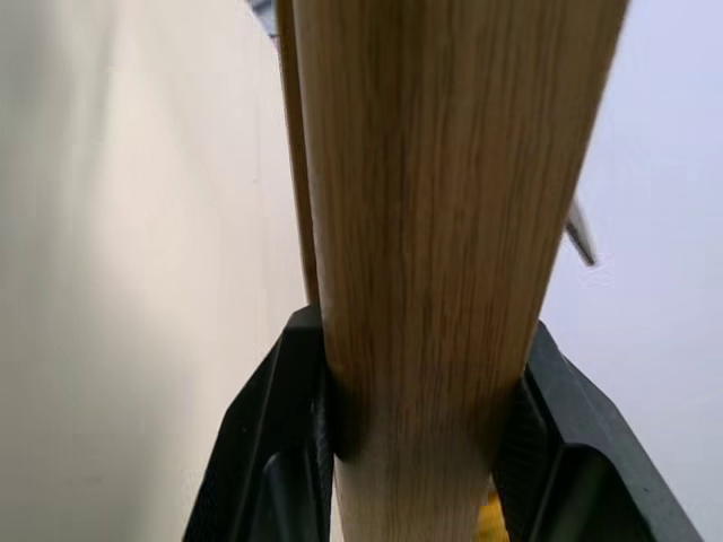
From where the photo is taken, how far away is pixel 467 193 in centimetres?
5.2

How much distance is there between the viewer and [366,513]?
0.284 feet

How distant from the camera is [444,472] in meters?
0.076

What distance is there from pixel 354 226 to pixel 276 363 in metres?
0.025

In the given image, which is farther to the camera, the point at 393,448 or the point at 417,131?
the point at 393,448

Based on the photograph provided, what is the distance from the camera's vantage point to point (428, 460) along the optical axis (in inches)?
2.88

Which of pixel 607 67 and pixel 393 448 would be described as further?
pixel 393 448

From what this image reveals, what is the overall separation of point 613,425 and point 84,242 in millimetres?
227

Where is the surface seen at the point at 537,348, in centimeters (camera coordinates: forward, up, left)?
(7.0, -1.2, -2.8)

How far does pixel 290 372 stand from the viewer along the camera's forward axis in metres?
0.065

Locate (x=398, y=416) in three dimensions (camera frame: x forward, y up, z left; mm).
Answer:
(67, -22, -6)

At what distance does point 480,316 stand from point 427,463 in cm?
3.0

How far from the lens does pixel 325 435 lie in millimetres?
66

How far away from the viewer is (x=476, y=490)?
0.266ft

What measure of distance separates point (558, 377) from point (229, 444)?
47 millimetres

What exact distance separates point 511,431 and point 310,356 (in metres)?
0.033

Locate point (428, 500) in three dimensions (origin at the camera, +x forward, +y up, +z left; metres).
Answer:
(0.081, -0.042, -0.013)

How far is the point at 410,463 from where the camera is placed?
0.242 feet

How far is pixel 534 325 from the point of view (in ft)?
0.202
